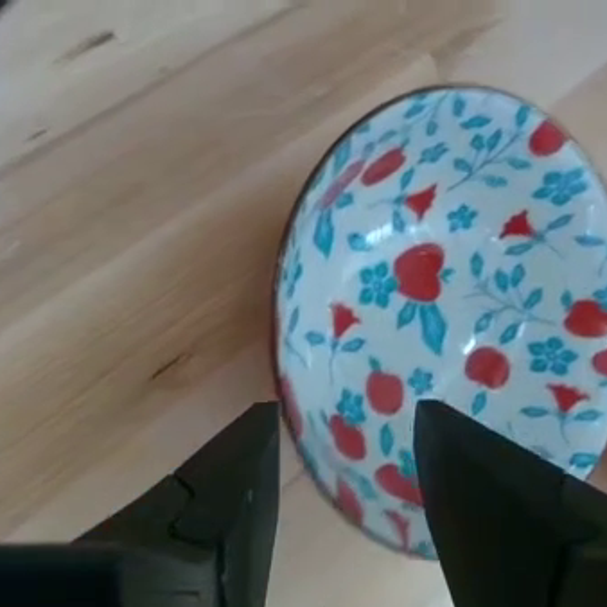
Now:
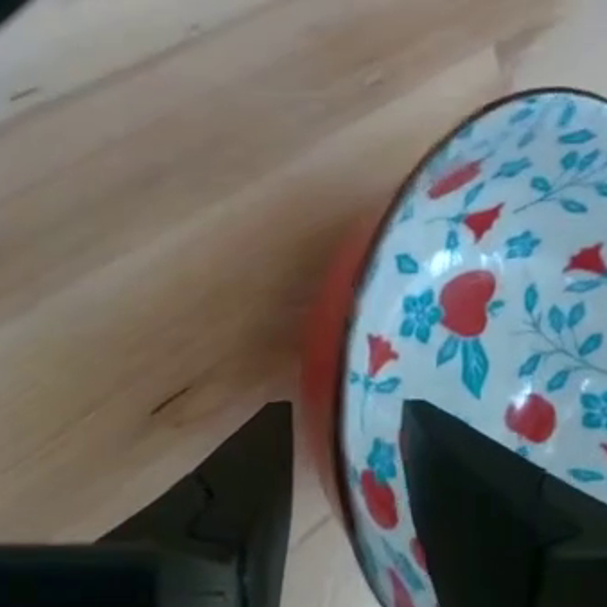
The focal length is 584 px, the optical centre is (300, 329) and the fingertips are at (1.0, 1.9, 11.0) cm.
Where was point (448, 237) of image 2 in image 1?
[393, 217]
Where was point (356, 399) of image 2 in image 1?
[322, 356]
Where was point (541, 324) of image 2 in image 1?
[489, 286]
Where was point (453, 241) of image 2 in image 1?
[398, 220]
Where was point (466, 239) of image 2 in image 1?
[409, 218]
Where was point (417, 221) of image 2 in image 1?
[360, 205]
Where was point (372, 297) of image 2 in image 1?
[329, 271]
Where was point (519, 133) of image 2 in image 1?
[422, 124]
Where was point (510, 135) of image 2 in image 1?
[414, 126]
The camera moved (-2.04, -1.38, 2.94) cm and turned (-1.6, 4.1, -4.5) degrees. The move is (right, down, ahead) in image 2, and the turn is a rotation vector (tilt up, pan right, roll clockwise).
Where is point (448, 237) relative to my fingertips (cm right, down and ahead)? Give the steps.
In image 1: (393, 217)
Lens distortion: small
With the camera's turn undone = (393, 217) rotated by (1.6, -4.1, 4.5) degrees = (360, 207)
Disparity in x = 360 - 448 = -88 px
Pixels from centre = 360 - 300 = 60 px
Depth = (focal length * move right - pixels from centre * move ahead) / disparity = (584 * (-2.04) - 60 * 2.94) / (-88) = (-1191.36 - 176.4) / (-88) = -1367.76 / (-88) = 15.5 cm
Right of the camera = (x - centre x) * depth / focal length = (448 - 300) * 15.5 / 584 = 3.9 cm
Down from the camera = (y - centre y) * depth / focal length = (237 - 329) * 15.5 / 584 = -2.4 cm
Offset = (right, down, depth) - fingertips = (3.9, -2.4, 15.5) - (1.0, 1.9, 11.0) = (2.9, -4.3, 4.5) cm
If I closed now, would that point be between the fingertips? no
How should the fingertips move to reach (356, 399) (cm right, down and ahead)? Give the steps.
In image 1: (322, 356)
Lens distortion: small
With the camera's turn undone = (322, 356) rotated by (1.6, -4.1, 4.5) degrees = (279, 340)
Disparity in x = 279 - 356 = -77 px
Pixels from centre = 279 - 300 = -21 px
Depth = (focal length * move right - pixels from centre * move ahead) / disparity = (584 * (-2.04) - (-21) * 2.94) / (-77) = (-1191.36 - (-61.74)) / (-77) = -1129.62 / (-77) = 14.7 cm
Right of the camera = (x - centre x) * depth / focal length = (356 - 300) * 14.7 / 584 = 1.4 cm
Down from the camera = (y - centre y) * depth / focal length = (399 - 329) * 14.7 / 584 = 1.8 cm
Offset = (right, down, depth) - fingertips = (1.4, 1.8, 14.7) - (1.0, 1.9, 11.0) = (0.4, -0.1, 3.7) cm
If I closed now, would that point be between the fingertips? no
